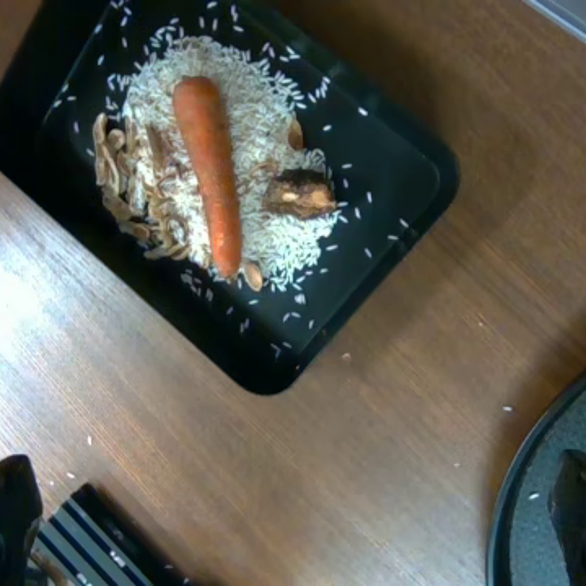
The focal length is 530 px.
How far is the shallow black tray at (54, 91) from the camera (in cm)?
34.2
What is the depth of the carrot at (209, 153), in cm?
32.3
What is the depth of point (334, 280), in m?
0.35
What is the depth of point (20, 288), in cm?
41.0
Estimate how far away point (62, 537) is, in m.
0.41
